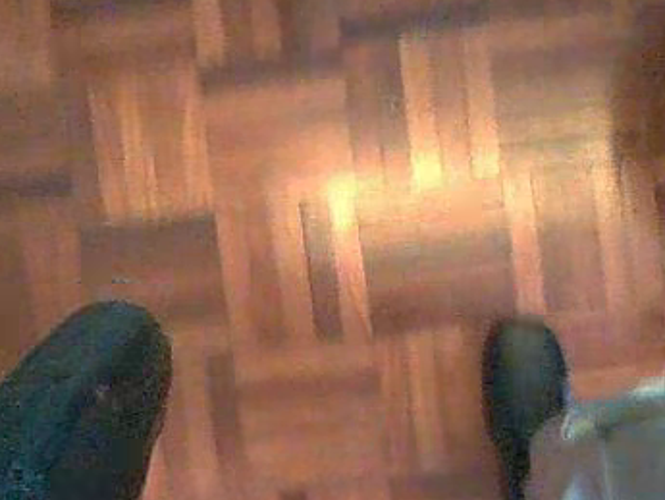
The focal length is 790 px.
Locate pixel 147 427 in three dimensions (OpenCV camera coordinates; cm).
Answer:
(-2.2, 2.1, 9.3)

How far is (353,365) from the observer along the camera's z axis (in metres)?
0.657

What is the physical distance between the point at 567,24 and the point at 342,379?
34.9 centimetres

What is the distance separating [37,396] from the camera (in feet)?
0.241

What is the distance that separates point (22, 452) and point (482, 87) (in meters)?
0.626

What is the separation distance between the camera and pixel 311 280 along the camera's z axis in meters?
0.666

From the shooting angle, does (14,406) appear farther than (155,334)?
No

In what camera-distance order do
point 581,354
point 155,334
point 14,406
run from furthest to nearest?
point 581,354, point 155,334, point 14,406

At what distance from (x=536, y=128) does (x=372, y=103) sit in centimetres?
13.8

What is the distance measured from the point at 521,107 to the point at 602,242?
130 mm

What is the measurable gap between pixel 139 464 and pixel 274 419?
0.586m

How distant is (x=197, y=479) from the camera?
2.204 ft

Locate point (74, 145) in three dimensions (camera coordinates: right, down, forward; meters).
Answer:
(-0.226, -0.090, 0.697)

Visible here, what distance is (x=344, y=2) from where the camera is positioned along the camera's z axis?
671 millimetres

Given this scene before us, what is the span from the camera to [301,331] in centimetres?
66.5

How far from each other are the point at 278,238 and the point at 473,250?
0.166 metres

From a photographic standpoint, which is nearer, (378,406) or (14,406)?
(14,406)

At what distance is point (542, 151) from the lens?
647 mm

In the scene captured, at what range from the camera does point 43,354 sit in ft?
0.269

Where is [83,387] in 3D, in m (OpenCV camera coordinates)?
(-0.024, 0.013, 0.076)

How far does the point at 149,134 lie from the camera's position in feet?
2.262

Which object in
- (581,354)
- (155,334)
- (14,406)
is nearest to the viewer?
(14,406)
